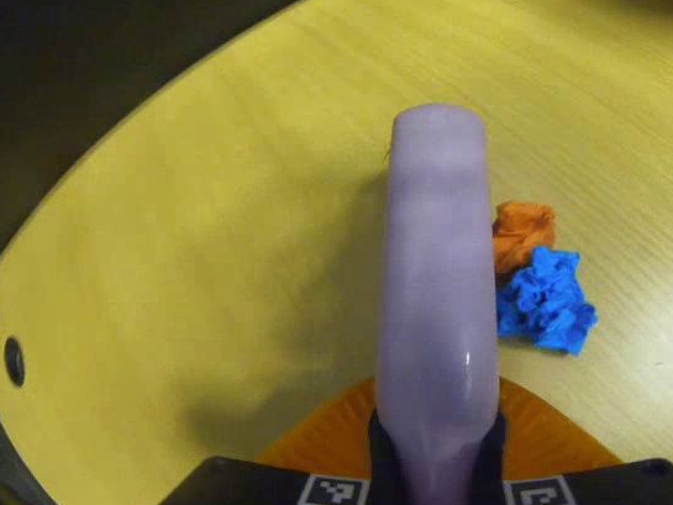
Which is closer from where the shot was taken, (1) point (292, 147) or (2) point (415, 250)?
(2) point (415, 250)

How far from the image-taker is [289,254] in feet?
0.66

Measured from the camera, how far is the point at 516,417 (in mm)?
103

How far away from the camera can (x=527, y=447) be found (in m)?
0.09

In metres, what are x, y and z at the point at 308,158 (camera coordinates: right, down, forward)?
(-0.017, -0.059, 0.216)

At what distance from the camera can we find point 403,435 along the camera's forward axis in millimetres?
104

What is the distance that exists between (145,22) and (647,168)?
35.4 centimetres

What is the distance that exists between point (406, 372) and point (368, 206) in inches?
4.24

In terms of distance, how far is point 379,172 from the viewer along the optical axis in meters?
0.20

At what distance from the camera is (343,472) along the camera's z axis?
0.290 feet

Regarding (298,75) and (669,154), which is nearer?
(669,154)

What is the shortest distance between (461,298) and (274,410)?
0.12 m

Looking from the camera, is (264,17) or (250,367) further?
(264,17)

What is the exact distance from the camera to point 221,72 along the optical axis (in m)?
0.27

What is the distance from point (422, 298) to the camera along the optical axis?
0.11 metres

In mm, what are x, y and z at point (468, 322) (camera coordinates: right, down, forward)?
(37, 24, 109)

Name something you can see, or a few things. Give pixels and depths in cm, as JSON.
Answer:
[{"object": "crumpled orange paper ball", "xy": [521, 230], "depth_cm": 14.5}, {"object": "crumpled blue paper ball", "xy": [546, 301], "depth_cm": 13.7}, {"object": "small pale purple plastic broom", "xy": [436, 242], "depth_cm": 12.0}, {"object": "yellow wooden desktop", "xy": [235, 157], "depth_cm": 23.6}]

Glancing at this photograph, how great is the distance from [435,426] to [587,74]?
0.739 feet
